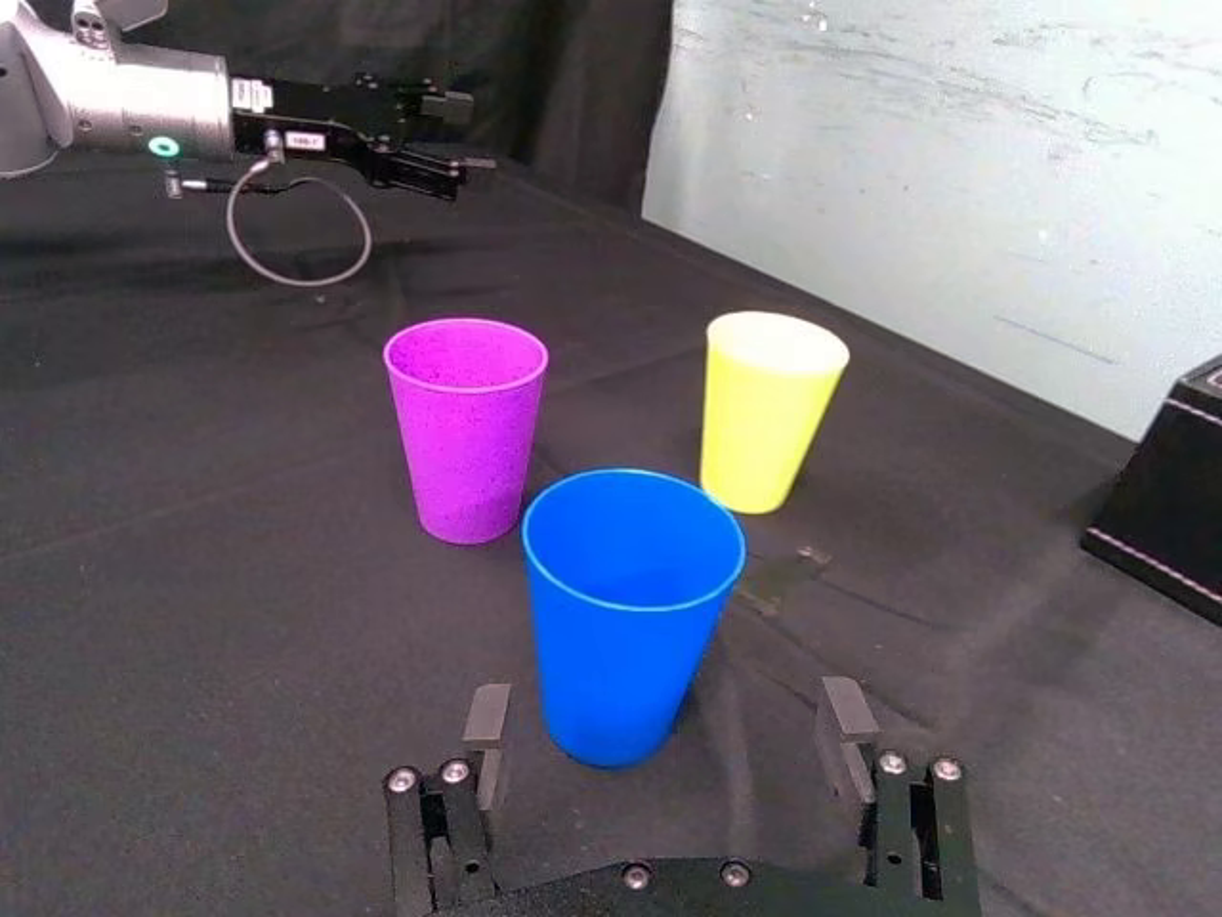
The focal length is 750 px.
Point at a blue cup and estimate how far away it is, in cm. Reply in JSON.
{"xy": [631, 614], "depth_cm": 18.9}
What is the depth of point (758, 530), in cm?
35.7
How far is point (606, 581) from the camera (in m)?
0.261
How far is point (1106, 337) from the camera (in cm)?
69.5
